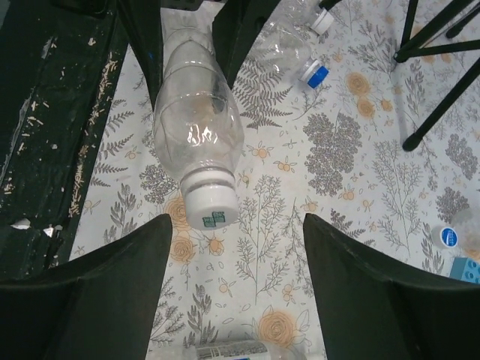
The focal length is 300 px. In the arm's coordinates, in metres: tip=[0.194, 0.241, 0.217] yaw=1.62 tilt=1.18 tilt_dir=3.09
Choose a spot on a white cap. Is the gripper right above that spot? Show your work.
White cap: at (207, 189)
Where the gripper would land: (231, 225)
Offset right in the image ≈ -0.015 m
Offset up in the image ≈ 0.016 m
Image right, in the arm's axes = (cos(yaw), sin(yaw)) = (cos(1.62), sin(1.62)) = (-0.049, 0.999)
Image up, in the arm's axes = (-sin(yaw), cos(yaw)) = (-0.999, -0.049)
Move = offset right × image right + offset up × image up = -0.015 × (-0.049, 0.999) + 0.016 × (-0.999, -0.049) = (-0.015, -0.016) m
Target = tip + move = (0.194, 0.241) + (-0.015, -0.016) = (0.179, 0.225) m
Length of the move = √((-0.015)² + (-0.016)²) = 0.022 m
Lined up (within 0.02 m)? 0.022 ≥ 0.02, so no
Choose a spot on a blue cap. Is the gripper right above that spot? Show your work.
Blue cap: at (320, 74)
Where the gripper would land: (231, 225)
Offset right in the image ≈ 0.144 m
Offset up in the image ≈ 0.224 m
Image right, in the arm's axes = (cos(yaw), sin(yaw)) = (cos(1.62), sin(1.62)) = (-0.049, 0.999)
Image up, in the arm's axes = (-sin(yaw), cos(yaw)) = (-0.999, -0.049)
Move = offset right × image right + offset up × image up = 0.144 × (-0.049, 0.999) + 0.224 × (-0.999, -0.049) = (-0.231, 0.133) m
Target = tip + move = (0.194, 0.241) + (-0.231, 0.133) = (-0.037, 0.374) m
Length of the move = √((-0.231)² + 0.133²) = 0.267 m
Lined up (within 0.02 m)? 0.267 ≥ 0.02, so no
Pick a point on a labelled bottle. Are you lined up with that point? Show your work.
Labelled bottle: at (280, 50)
Where the gripper would land: (231, 225)
Offset right in the image ≈ 0.106 m
Offset up in the image ≈ 0.288 m
Image right, in the arm's axes = (cos(yaw), sin(yaw)) = (cos(1.62), sin(1.62)) = (-0.049, 0.999)
Image up, in the arm's axes = (-sin(yaw), cos(yaw)) = (-0.999, -0.049)
Move = offset right × image right + offset up × image up = 0.106 × (-0.049, 0.999) + 0.288 × (-0.999, -0.049) = (-0.293, 0.092) m
Target = tip + move = (0.194, 0.241) + (-0.293, 0.092) = (-0.099, 0.333) m
Length of the move = √((-0.293)² + 0.092²) = 0.307 m
Lined up (within 0.02 m)? 0.307 ≥ 0.02, so no
